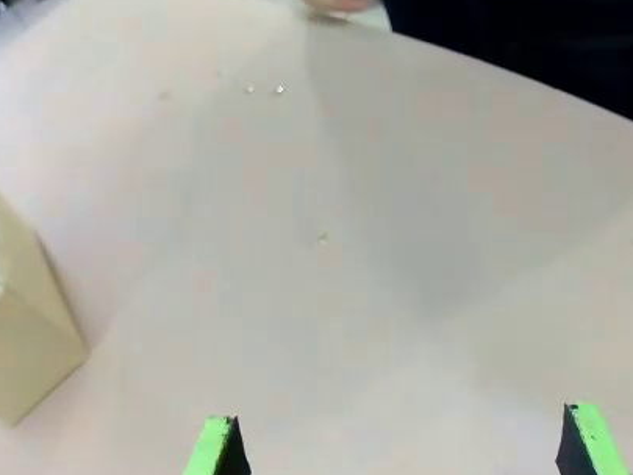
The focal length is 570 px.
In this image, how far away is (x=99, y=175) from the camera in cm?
47.7

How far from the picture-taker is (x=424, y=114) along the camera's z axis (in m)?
0.404

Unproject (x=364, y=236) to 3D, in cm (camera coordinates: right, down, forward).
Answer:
(3.0, -0.1, 35.1)

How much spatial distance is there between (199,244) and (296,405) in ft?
0.473

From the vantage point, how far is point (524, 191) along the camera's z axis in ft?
1.110

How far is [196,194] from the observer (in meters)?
0.422

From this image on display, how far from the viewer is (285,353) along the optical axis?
1.040 ft

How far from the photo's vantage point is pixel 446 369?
28.4 cm

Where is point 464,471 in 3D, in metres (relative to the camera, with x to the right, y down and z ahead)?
(0.070, 0.111, 0.248)

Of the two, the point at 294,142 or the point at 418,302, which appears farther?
the point at 294,142

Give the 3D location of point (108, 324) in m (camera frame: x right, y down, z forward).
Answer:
(-0.143, 0.057, 0.370)

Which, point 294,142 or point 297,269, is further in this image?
point 294,142

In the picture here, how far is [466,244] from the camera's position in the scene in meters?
0.327

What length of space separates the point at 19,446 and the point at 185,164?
0.247 meters

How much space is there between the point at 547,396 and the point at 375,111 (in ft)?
0.815

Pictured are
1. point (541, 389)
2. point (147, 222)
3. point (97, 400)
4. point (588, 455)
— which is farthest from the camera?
point (147, 222)

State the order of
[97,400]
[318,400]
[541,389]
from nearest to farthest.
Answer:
1. [541,389]
2. [318,400]
3. [97,400]

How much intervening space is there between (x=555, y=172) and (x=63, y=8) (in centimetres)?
80.0

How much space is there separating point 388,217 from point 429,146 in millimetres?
67

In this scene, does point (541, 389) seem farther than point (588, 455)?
Yes

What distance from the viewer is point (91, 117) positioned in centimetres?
54.6

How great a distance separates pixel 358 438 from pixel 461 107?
24.8 cm

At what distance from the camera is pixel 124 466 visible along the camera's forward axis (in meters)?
0.301
